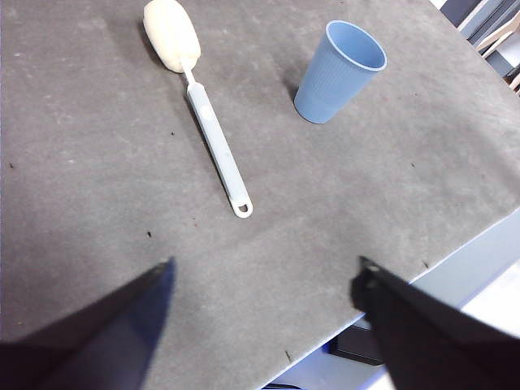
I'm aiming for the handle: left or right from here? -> left
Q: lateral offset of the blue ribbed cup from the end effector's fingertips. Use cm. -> 9.4 right
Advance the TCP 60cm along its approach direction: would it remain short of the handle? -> No
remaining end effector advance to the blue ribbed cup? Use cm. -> 32.5
